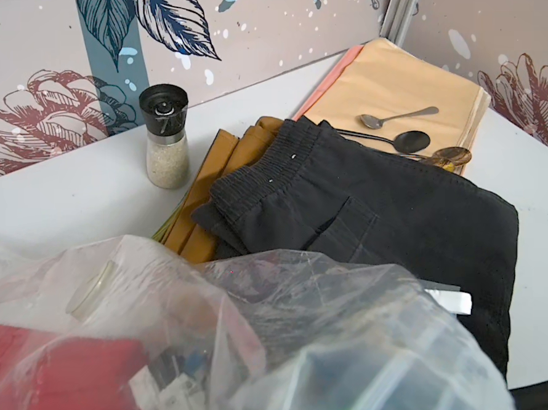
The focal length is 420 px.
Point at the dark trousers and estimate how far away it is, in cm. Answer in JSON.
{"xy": [351, 202], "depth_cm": 41.2}
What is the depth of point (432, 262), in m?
0.386
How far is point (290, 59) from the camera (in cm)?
85.2
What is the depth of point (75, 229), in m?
0.542
